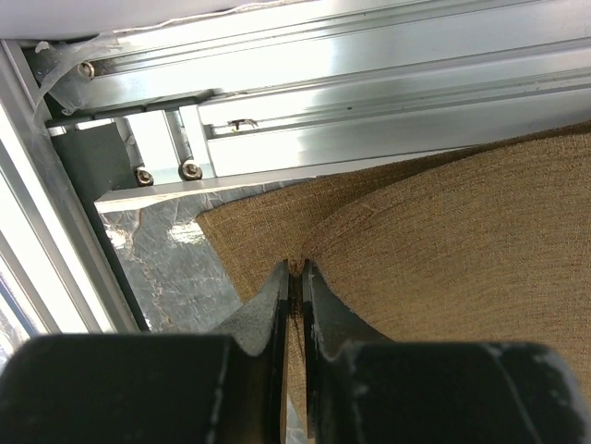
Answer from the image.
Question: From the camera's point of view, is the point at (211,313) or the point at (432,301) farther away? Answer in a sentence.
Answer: Between the point at (432,301) and the point at (211,313), the greater distance from the camera belongs to the point at (211,313).

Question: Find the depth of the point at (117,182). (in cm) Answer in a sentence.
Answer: Relative to the camera, the point at (117,182) sits at a depth of 20.8cm.

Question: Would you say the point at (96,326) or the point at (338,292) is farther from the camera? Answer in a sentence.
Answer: When the point at (96,326) and the point at (338,292) are compared by camera distance, the farther is the point at (96,326).

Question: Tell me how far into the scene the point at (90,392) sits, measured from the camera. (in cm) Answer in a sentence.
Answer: The z-distance from the camera to the point at (90,392) is 3.1cm.

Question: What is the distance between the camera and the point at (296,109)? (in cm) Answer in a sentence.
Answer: In this image, the depth of the point at (296,109) is roughly 18.4cm.

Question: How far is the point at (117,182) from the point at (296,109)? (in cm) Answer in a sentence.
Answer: The distance of the point at (117,182) from the point at (296,109) is about 11.2cm.

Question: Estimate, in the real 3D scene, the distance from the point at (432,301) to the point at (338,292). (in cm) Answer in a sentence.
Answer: A straight line from the point at (432,301) to the point at (338,292) would be 5.2cm long.

